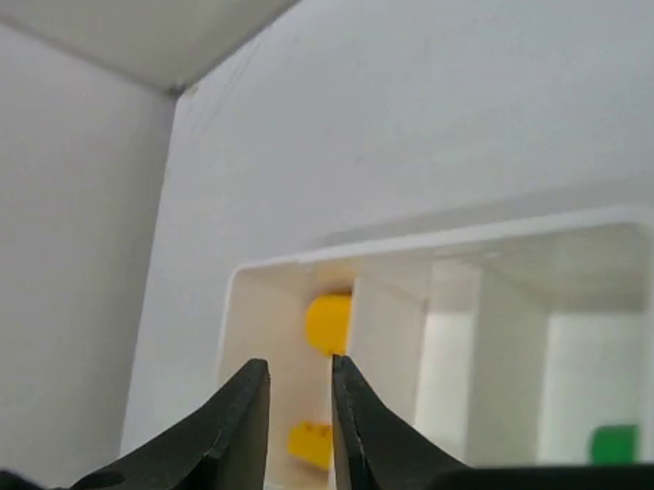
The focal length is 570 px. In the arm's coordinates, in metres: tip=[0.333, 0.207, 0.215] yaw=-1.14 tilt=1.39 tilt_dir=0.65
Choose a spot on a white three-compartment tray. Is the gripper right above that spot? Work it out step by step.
White three-compartment tray: at (517, 336)
Where the gripper would land: (614, 435)
Error right in the image ≈ -0.029 m
Error up in the image ≈ 0.051 m
Image right, in the arm's axes = (cos(yaw), sin(yaw)) = (cos(-1.14), sin(-1.14)) = (0.418, -0.909)
Image up, in the arm's axes = (-sin(yaw), cos(yaw)) = (0.909, 0.418)
Move = error right · image right + error up · image up = -0.029 · (0.418, -0.909) + 0.051 · (0.909, 0.418) = (0.034, 0.048) m
Target = tip + move = (0.333, 0.207) + (0.034, 0.048) = (0.367, 0.255) m
Distance to move = √(0.034² + 0.048²) = 0.059 m
Lined up (within 0.02 m)? 0.059 ≥ 0.02, so no
